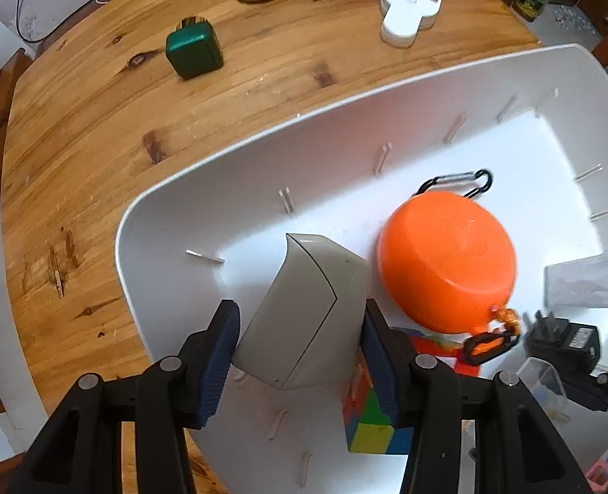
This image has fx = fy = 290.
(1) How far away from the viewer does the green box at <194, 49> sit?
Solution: approx. 6.4 in
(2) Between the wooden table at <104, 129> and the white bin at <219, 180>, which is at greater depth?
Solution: the wooden table
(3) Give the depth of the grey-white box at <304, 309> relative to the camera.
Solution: approx. 3.8 in
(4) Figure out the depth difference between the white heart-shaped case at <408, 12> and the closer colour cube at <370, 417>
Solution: approx. 2.6 in
